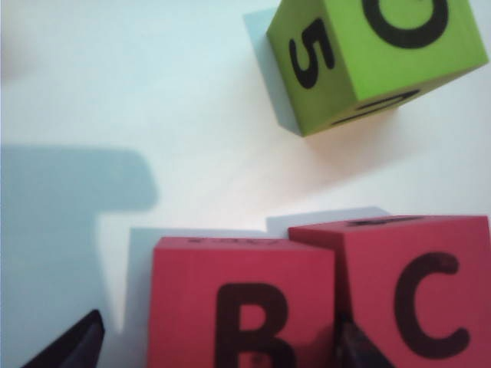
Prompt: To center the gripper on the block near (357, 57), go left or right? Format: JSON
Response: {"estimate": "right"}

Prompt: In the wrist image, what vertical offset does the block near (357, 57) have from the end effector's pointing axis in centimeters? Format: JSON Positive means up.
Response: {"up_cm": 6.2}

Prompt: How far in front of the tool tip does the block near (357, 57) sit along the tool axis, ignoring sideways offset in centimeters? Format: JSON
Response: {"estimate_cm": 4.7}

